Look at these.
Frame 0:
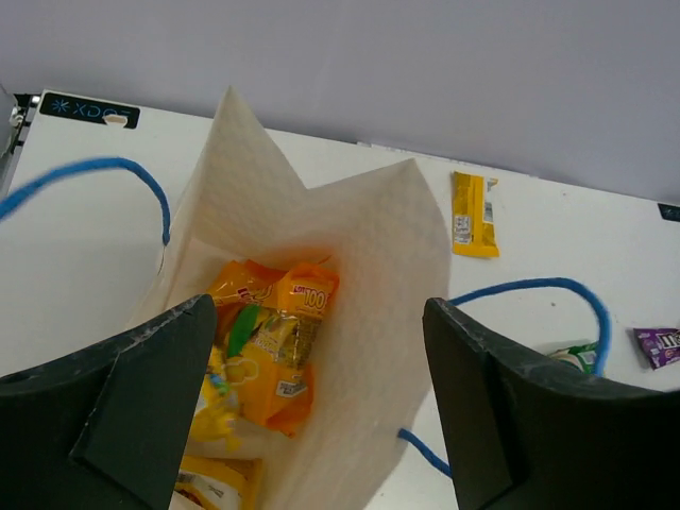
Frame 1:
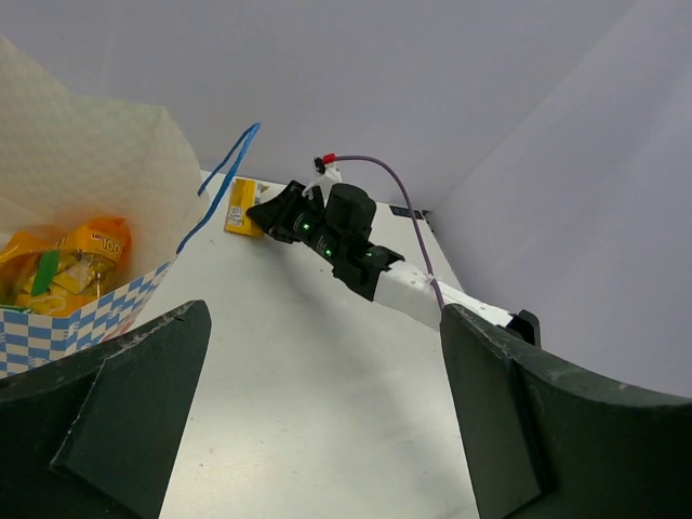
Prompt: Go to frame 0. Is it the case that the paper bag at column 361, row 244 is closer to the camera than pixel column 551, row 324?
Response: Yep.

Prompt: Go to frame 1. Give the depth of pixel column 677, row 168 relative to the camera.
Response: It's 72.4 cm away.

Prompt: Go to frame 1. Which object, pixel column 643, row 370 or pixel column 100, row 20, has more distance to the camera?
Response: It's pixel column 643, row 370.

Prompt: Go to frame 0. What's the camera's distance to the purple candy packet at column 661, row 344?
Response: 60.1 cm from the camera.

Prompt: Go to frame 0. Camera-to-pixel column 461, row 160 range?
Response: It's roughly 66.0 cm from the lens.

